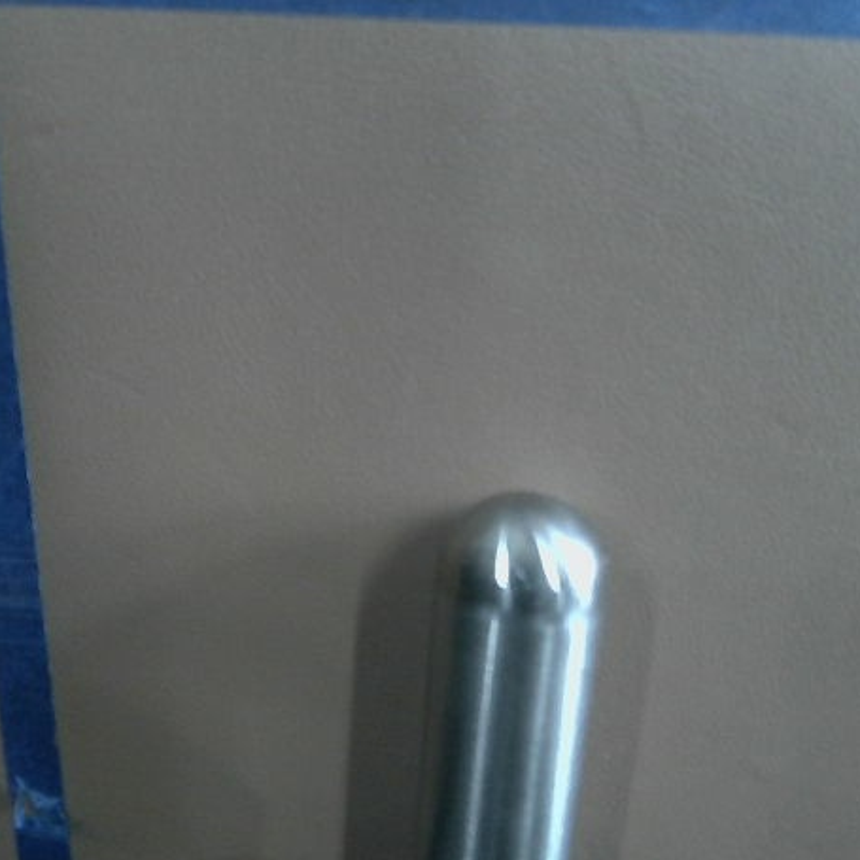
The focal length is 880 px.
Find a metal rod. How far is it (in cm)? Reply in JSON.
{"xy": [524, 562], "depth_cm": 12.5}
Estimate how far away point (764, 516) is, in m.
0.137
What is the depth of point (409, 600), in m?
0.143
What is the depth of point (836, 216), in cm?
12.3
